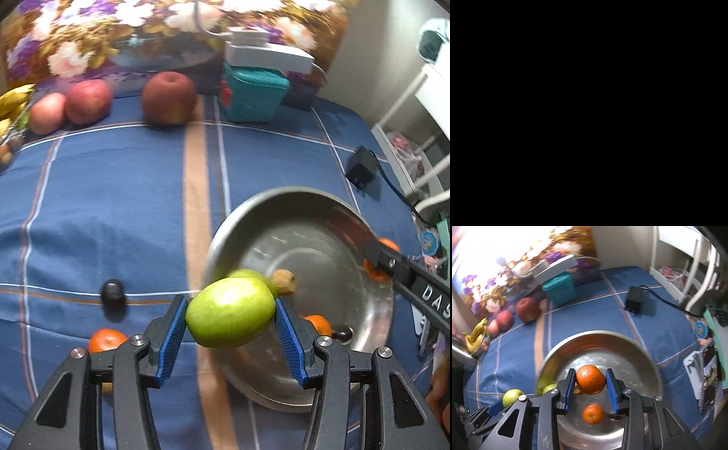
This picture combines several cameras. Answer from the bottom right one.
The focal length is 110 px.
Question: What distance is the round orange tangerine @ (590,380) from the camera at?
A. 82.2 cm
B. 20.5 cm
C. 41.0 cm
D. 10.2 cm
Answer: D

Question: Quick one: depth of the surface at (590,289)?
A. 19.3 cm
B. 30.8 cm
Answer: B

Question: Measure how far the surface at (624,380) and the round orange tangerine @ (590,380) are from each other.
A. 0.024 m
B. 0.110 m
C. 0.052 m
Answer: B

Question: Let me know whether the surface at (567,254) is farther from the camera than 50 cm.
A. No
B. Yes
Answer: A

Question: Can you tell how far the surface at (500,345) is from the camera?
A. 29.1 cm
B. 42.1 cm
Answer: A

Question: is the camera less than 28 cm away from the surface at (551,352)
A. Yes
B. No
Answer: A

